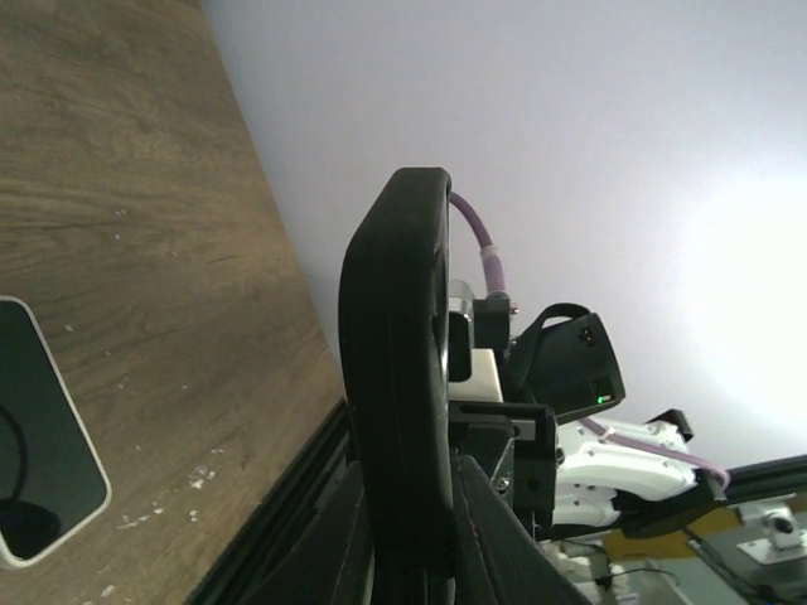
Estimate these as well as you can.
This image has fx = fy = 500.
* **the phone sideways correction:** Left by 21.8 cm
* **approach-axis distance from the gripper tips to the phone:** 15.4 cm
